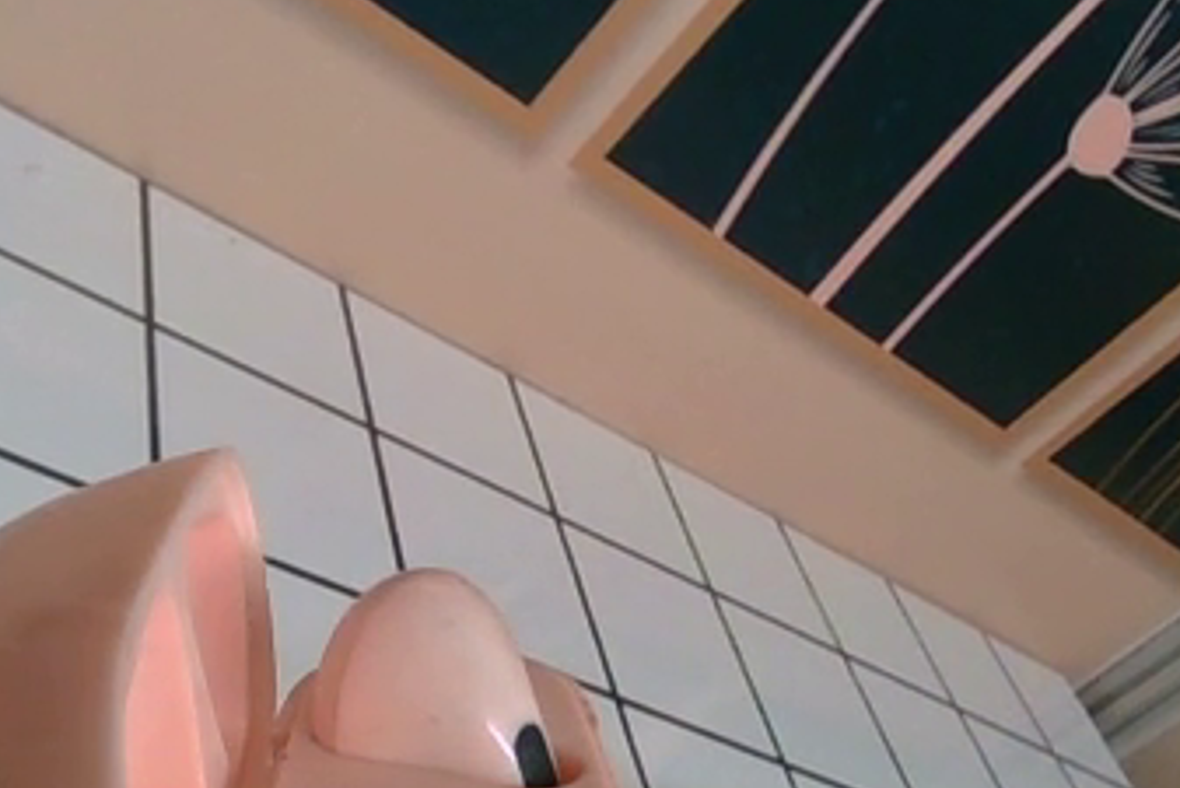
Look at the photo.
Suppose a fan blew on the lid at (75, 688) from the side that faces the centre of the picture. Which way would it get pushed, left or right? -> left
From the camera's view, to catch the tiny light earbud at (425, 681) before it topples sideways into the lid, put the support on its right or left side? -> left
